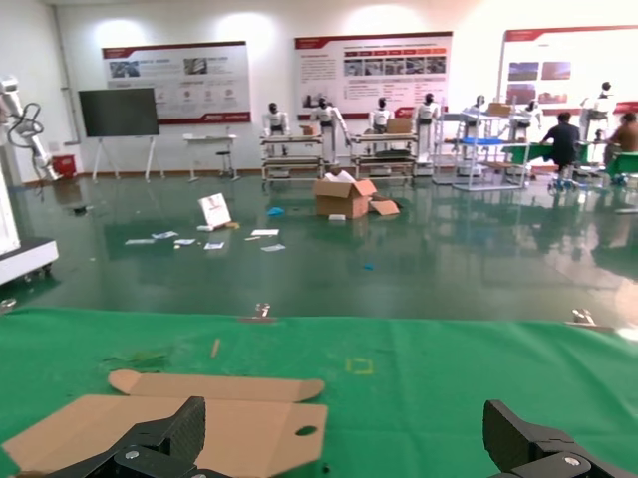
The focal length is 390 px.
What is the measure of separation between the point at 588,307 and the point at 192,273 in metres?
2.850

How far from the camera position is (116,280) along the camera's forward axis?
2943 mm

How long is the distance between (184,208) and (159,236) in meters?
1.215

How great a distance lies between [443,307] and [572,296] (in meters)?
0.989

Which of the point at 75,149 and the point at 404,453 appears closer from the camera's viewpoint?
the point at 404,453

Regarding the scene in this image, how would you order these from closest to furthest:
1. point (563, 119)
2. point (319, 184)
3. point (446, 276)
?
point (446, 276) < point (319, 184) < point (563, 119)

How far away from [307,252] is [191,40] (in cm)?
494.9

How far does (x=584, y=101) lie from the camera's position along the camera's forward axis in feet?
20.250

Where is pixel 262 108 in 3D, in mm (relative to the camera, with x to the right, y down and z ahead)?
(-1013, -2315, 6758)

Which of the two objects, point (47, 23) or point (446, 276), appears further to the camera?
point (47, 23)

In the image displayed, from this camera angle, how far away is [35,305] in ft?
8.319

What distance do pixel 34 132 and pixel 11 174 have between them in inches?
144.78

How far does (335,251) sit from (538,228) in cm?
242.6

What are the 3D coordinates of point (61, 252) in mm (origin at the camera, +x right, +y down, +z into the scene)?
(-2353, 100, 3502)

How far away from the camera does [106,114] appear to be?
6674 mm

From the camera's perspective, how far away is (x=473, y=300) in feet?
8.827

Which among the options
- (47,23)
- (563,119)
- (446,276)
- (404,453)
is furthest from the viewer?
(47,23)

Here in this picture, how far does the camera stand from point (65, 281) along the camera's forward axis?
2.912 metres

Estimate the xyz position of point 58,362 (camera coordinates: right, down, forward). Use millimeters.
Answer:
(-415, 192, 609)

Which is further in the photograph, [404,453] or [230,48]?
[230,48]

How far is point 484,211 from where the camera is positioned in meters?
4.972

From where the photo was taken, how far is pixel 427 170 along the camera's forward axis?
680.8 centimetres

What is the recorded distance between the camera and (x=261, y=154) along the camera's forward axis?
22.986 ft
